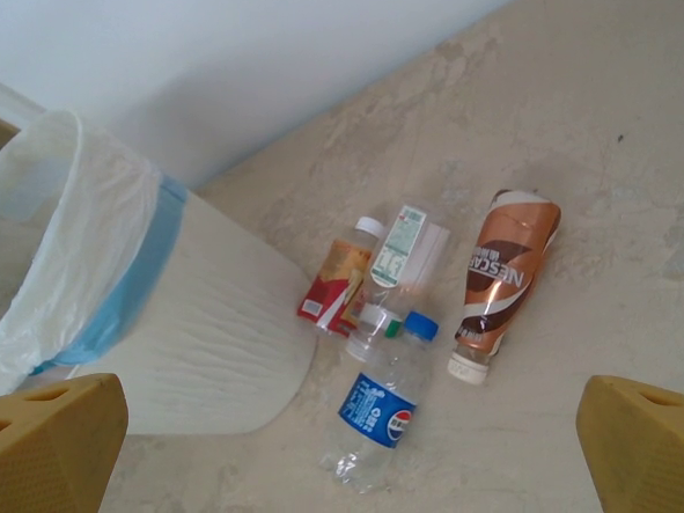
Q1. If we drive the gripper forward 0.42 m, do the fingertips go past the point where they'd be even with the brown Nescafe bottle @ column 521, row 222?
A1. yes

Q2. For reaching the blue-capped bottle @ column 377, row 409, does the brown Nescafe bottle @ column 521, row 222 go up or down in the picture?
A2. down

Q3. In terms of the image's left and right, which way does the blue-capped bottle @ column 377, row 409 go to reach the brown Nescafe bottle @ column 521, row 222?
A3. right

